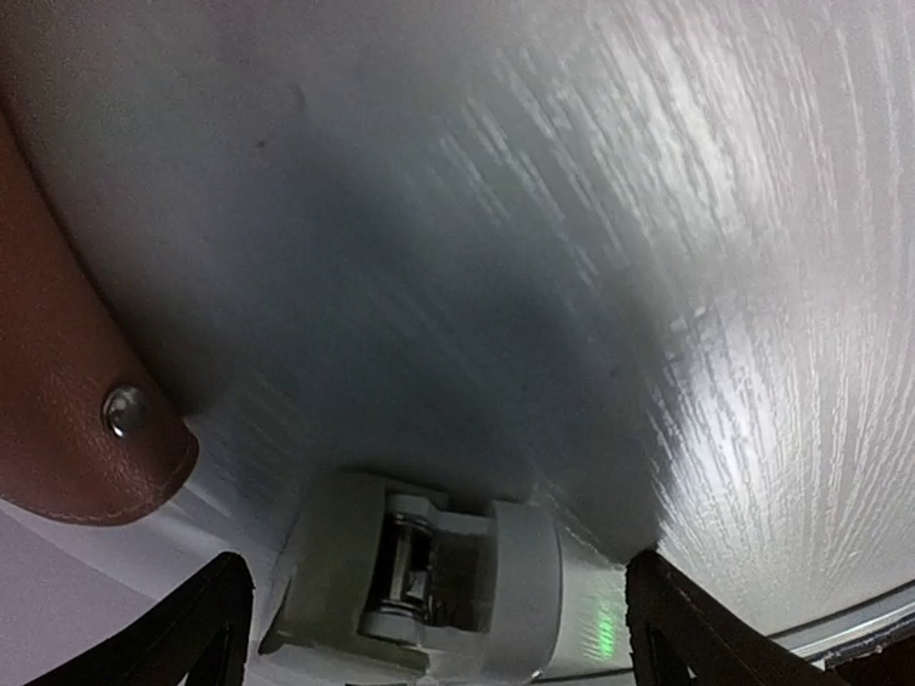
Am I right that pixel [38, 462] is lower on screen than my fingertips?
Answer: no
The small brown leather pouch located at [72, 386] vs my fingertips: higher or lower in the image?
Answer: higher
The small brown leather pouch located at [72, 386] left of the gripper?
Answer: yes
